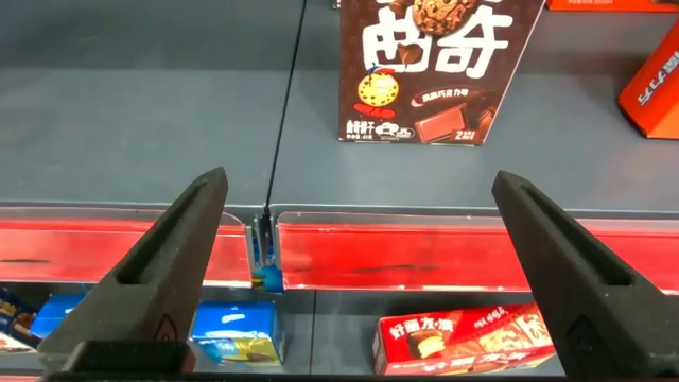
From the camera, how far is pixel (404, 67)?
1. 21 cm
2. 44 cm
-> 1.
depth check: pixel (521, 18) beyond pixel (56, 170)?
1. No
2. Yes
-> 1.
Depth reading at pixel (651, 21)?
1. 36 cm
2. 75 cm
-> 1.
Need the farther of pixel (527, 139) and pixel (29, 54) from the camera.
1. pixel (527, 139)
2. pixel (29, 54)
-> 2.
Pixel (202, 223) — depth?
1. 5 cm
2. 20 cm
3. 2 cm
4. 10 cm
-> 4.
